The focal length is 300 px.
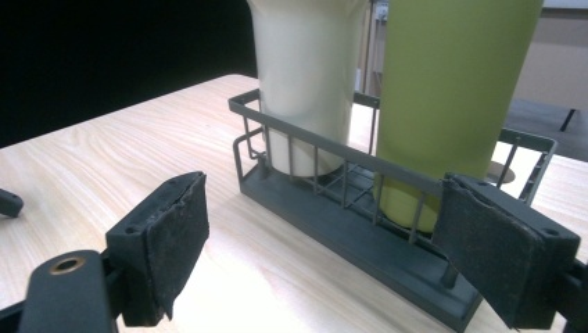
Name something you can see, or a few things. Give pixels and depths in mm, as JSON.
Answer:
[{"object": "rack", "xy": [326, 149], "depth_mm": 208}]

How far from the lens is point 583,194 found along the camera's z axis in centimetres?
30.0

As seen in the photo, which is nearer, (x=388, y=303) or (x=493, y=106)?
(x=493, y=106)

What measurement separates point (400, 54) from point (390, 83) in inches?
0.71

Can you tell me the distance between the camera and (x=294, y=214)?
0.272 metres

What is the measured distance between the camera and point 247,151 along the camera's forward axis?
0.392 metres

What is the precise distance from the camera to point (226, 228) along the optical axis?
28.1 cm

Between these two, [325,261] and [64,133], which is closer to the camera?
[325,261]

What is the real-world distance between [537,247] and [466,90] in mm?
105

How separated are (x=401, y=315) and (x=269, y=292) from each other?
0.308ft

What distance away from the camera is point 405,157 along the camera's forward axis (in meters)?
0.178

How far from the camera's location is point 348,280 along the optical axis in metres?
0.229

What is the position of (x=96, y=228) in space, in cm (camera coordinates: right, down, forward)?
(-19.0, 6.0, 28.8)

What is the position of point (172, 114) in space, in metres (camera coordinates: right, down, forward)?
(-0.201, -0.086, 0.500)

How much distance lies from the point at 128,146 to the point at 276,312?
326 mm

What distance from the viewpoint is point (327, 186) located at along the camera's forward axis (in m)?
0.252

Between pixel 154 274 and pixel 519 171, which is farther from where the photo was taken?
pixel 519 171

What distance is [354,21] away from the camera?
0.204 meters
